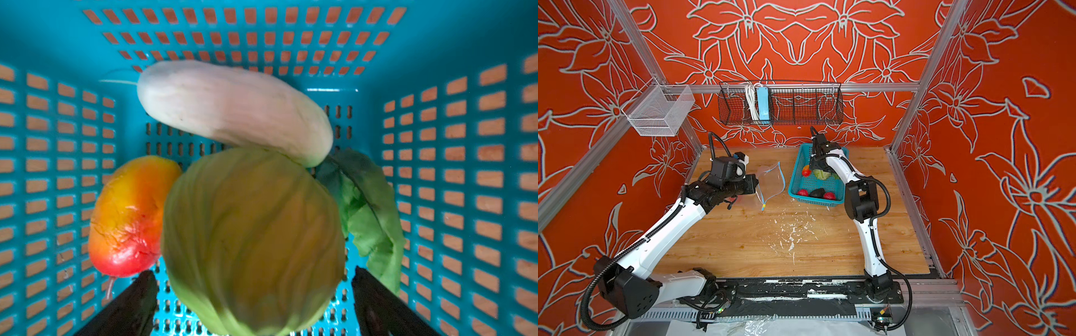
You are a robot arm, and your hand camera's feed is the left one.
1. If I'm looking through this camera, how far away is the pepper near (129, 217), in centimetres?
12.0 centimetres
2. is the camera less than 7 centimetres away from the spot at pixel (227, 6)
no
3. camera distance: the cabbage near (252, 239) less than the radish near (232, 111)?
yes
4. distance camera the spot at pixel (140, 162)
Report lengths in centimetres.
13.2 centimetres
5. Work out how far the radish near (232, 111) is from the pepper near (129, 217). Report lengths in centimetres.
8.7 centimetres
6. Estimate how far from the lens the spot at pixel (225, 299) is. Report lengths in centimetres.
7.7 centimetres
